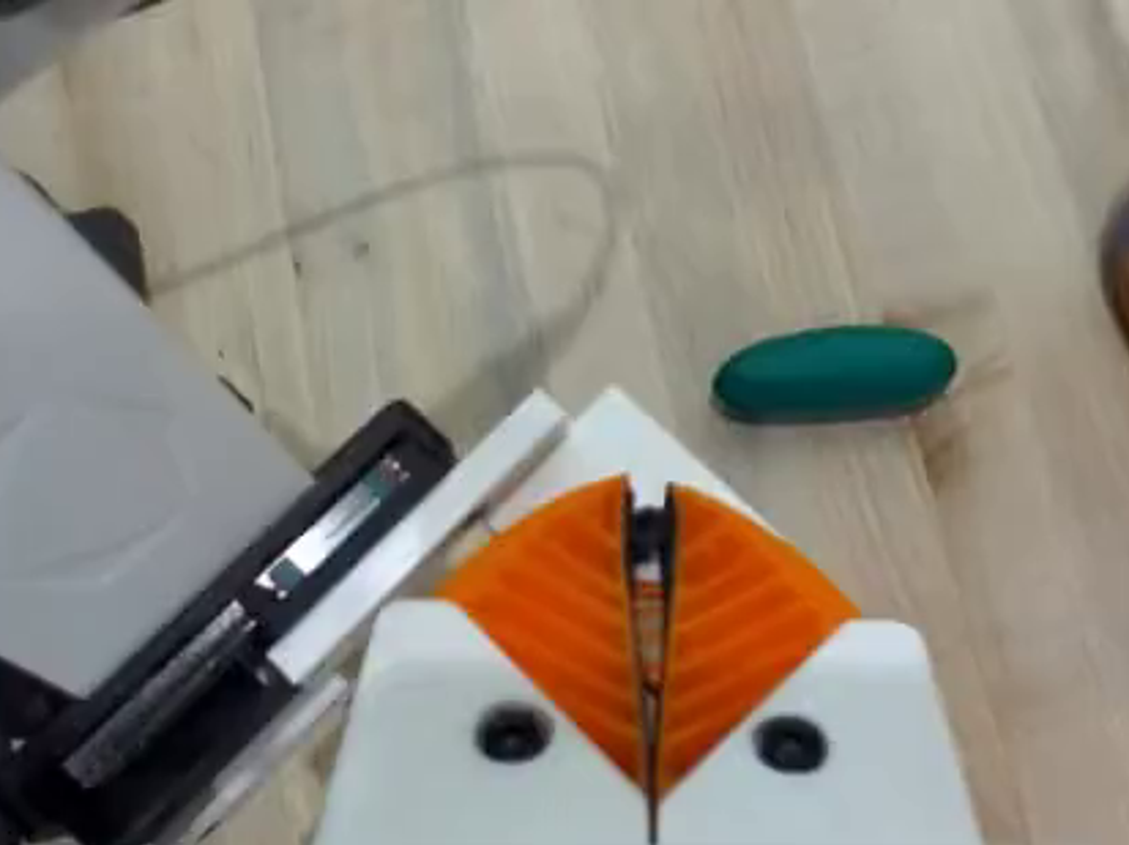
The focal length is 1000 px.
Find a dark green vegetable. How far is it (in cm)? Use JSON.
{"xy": [854, 370], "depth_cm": 37.4}
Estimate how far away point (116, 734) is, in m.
0.18
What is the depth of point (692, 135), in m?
0.43
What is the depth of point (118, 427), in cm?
15.7
